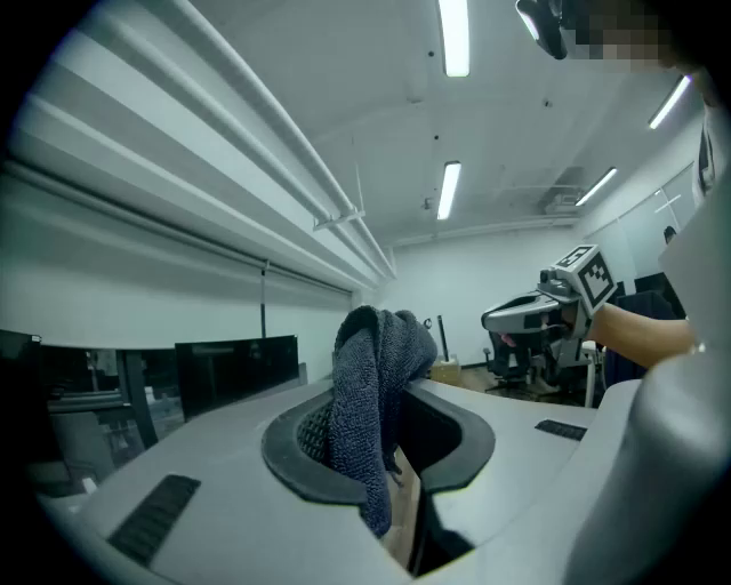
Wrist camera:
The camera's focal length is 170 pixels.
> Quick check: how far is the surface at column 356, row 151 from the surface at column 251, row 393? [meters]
approx. 2.51 metres
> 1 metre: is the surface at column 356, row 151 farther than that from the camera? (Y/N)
Y
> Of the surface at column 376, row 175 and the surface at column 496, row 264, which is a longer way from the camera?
the surface at column 496, row 264
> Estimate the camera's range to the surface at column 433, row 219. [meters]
approx. 3.37 metres
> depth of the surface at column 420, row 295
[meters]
approx. 3.50 metres
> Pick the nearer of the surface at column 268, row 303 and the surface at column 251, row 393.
the surface at column 251, row 393
